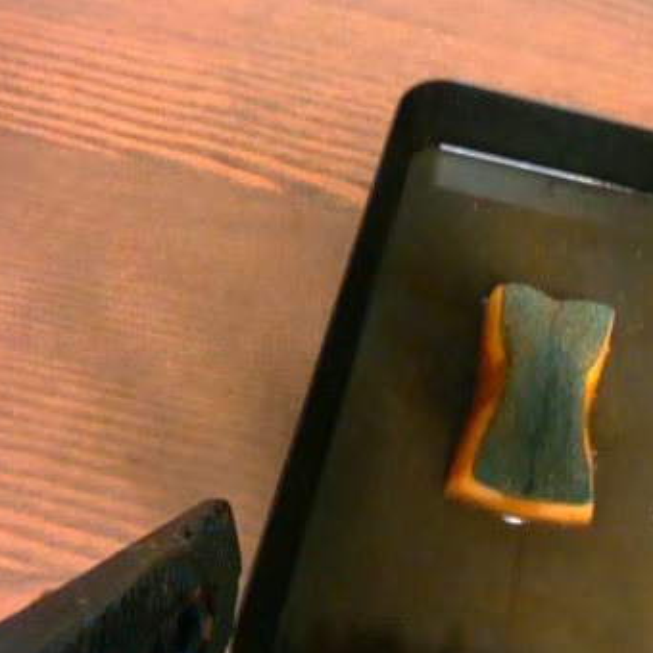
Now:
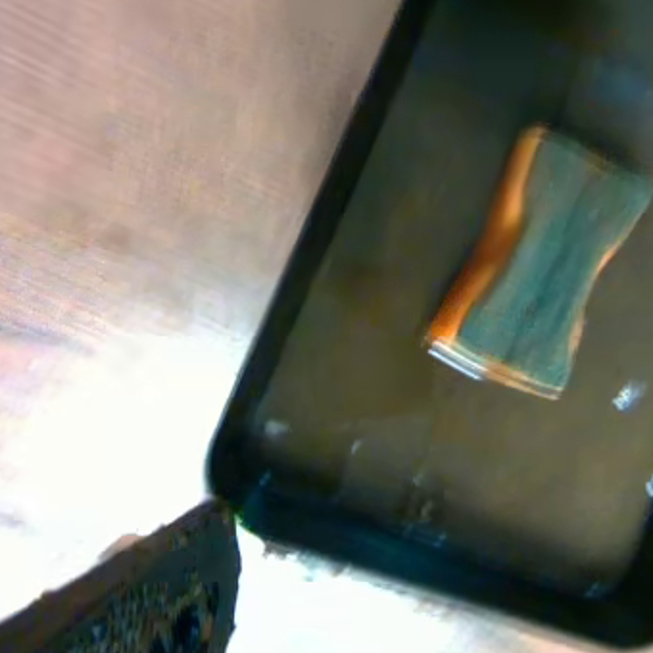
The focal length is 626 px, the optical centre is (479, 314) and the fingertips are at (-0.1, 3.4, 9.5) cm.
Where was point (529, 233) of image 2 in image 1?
[514, 366]
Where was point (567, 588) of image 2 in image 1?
out of view
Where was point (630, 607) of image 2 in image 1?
out of view
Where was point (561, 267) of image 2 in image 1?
[553, 391]
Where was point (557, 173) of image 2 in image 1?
[525, 311]
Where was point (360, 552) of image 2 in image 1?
out of view
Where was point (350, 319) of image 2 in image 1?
[368, 493]
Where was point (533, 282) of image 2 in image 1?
[532, 410]
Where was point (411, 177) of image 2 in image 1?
[398, 361]
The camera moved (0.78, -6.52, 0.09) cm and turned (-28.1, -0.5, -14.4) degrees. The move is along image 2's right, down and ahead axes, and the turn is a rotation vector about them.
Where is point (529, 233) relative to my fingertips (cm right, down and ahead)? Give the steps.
Same point in image 1: (514, 366)
Lens distortion: small
With the camera's turn undone = (514, 366) rotated by (28.1, 0.5, 14.4) degrees = (549, 56)
Parallax in y = 56 - 233 = -177 px
Pixels from centre = 56 - 314 = -258 px
Depth = (focal length * move down - pixels from centre * move ahead) / parallax = (626 * (-6.52) - (-258) * 0.09) / (-177) = (-4081.52 - (-23.22)) / (-177) = -4058.3 / (-177) = 22.9 cm
Right of the camera = (x - centre x) * depth / focal length = (529 - 479) * 22.9 / 626 = 1.8 cm
Down from the camera = (y - centre y) * depth / focal length = (233 - 314) * 22.9 / 626 = -3.0 cm
Offset = (right, down, depth) - fingertips = (1.8, -3.0, 22.9) - (-0.1, 3.4, 9.5) = (1.9, -6.4, 13.4) cm
Between the fingers? no
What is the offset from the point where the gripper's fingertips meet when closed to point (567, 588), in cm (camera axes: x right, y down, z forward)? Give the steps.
Same point in image 1: out of view, so can't triangulate
Estimated depth ≈ 26.9 cm
Right of the camera = (x - centre x) * depth / focal length = (567 - 479) * 26.9 / 626 = 3.8 cm
Down from the camera = (y - centre y) * depth / focal length = (588 - 314) * 26.9 / 626 = 11.8 cm
Offset = (right, down, depth) - fingertips = (3.8, 11.8, 26.9) - (-0.1, 3.4, 9.5) = (3.9, 8.4, 17.4) cm
Between the fingers? no
